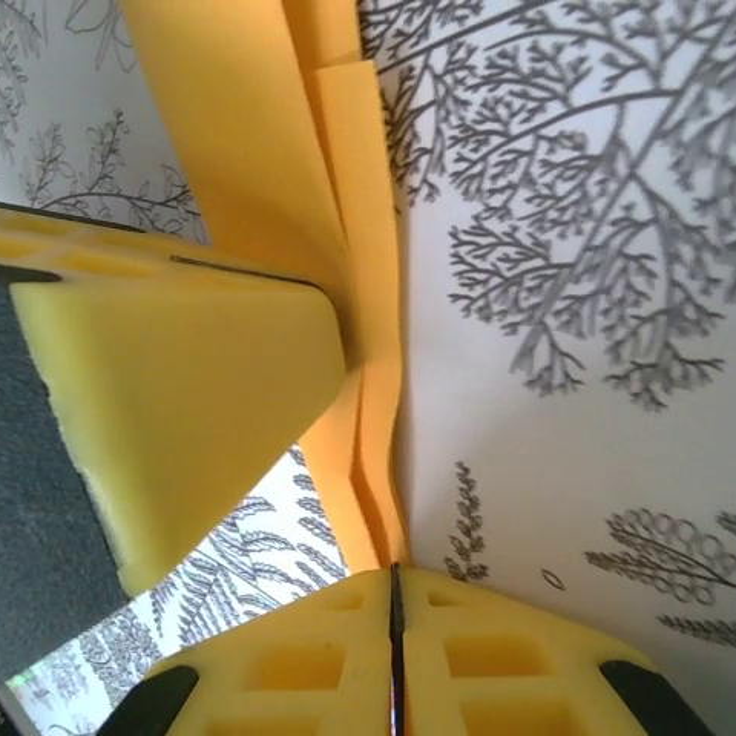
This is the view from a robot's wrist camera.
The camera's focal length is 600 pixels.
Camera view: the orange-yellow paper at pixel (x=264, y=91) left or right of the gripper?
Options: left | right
left
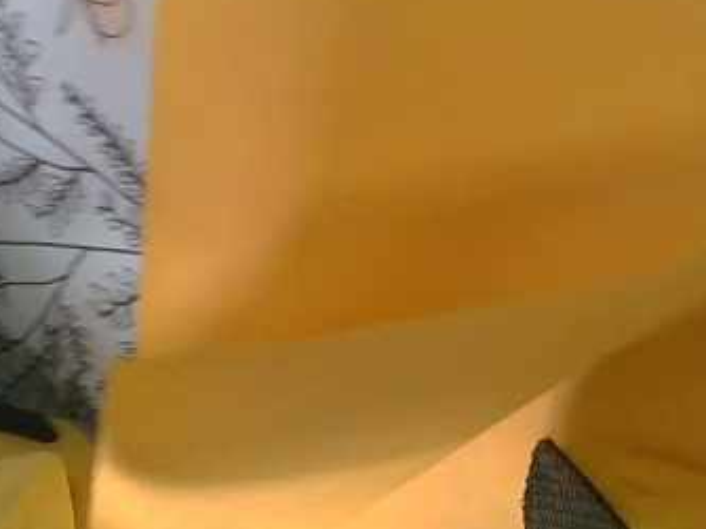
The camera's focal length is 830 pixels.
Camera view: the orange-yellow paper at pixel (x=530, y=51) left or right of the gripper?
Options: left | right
right
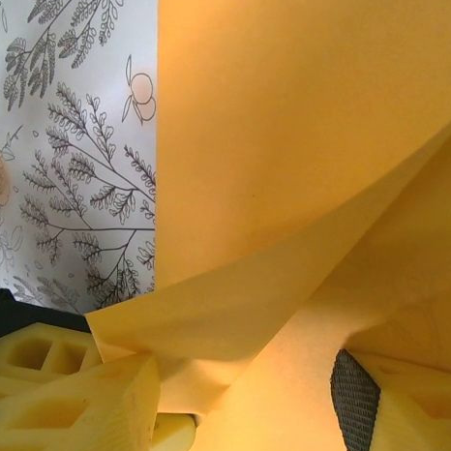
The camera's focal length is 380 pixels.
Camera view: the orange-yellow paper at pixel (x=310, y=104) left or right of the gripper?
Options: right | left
right
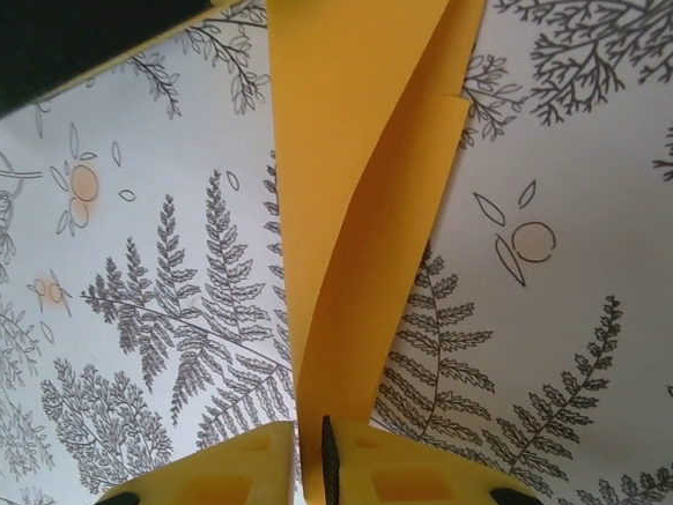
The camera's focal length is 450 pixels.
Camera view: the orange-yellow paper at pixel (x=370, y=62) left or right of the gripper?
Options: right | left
right
